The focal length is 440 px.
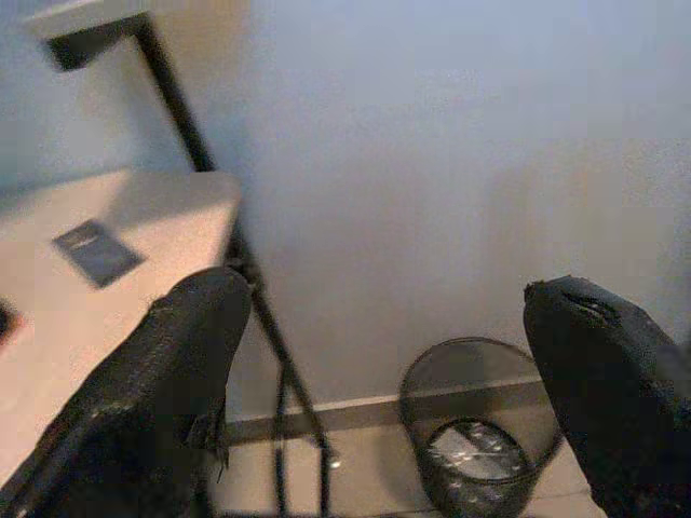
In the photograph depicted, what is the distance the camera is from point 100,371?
0.209 ft

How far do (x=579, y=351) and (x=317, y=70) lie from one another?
47.5 cm

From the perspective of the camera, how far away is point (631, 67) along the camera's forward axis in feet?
1.63

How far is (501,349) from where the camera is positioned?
0.80 m

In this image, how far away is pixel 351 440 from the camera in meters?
0.90

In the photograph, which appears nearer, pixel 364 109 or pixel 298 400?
pixel 364 109

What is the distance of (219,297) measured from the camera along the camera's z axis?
8.2 centimetres

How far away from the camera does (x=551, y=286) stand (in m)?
0.10

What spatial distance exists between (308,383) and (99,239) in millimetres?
511

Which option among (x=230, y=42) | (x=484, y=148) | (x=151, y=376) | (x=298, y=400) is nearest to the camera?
(x=151, y=376)

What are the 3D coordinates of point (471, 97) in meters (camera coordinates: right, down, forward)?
(0.144, -0.192, 0.515)

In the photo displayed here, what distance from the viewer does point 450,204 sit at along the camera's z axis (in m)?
0.61

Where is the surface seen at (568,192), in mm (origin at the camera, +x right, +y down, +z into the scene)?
(302, -93, 601)

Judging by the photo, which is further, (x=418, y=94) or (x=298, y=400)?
(x=298, y=400)

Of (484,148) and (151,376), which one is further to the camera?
(484,148)

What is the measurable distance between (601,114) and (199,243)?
19.36 inches

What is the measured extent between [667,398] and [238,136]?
0.53 meters

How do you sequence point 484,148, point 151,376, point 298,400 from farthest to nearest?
point 298,400, point 484,148, point 151,376

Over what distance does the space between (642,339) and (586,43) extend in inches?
20.77

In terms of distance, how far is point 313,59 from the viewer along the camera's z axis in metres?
0.48

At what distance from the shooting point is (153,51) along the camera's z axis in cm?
42.1

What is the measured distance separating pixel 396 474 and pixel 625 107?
2.377 feet

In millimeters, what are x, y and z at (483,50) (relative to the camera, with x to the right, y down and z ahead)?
(148, -232, 481)
